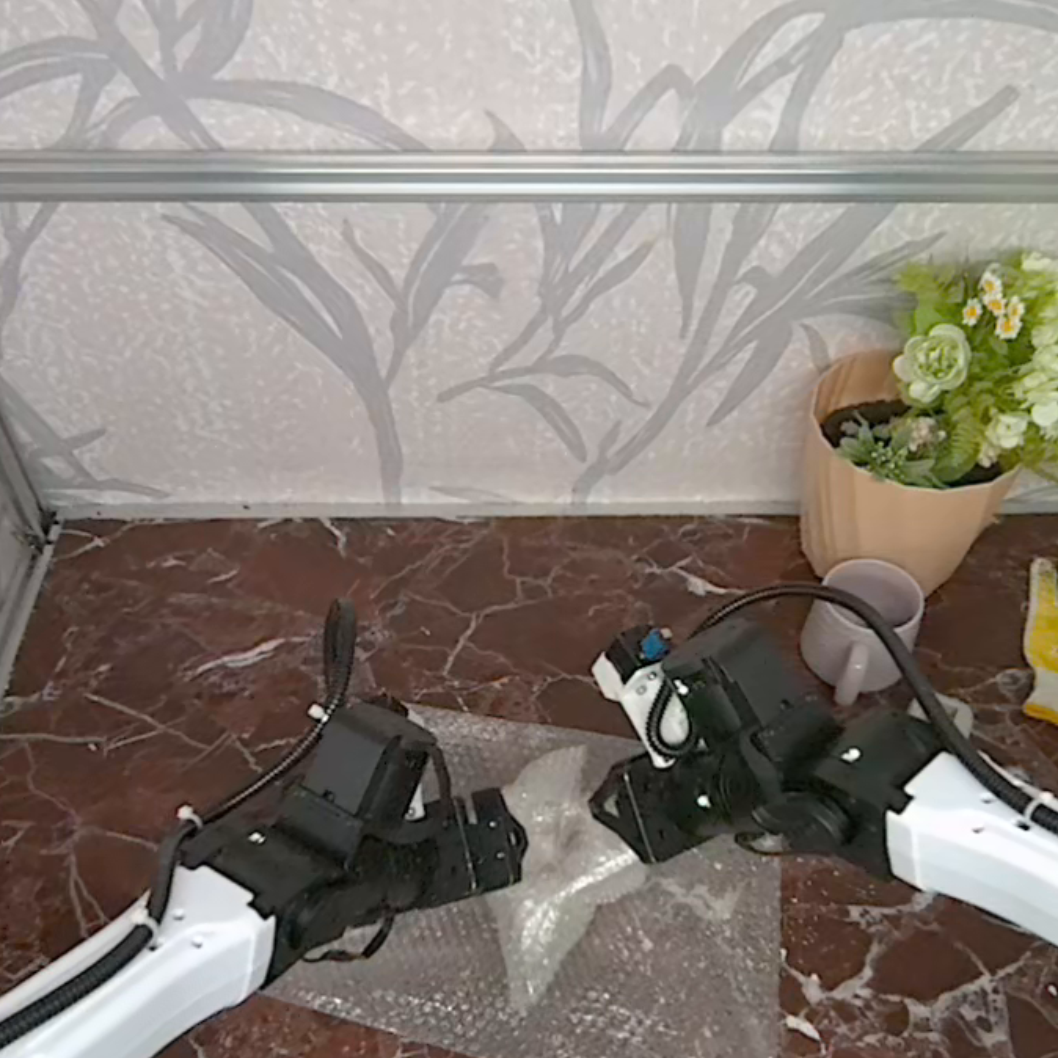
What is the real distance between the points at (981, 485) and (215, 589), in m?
0.74
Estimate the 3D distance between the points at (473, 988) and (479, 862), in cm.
18.5
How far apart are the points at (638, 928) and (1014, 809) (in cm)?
43.6
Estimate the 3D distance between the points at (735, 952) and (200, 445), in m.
0.74
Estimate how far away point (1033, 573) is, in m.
1.17
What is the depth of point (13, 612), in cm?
121.1
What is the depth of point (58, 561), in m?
1.20
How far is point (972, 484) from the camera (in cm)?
101.6
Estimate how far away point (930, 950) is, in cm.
92.5
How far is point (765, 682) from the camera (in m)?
0.65
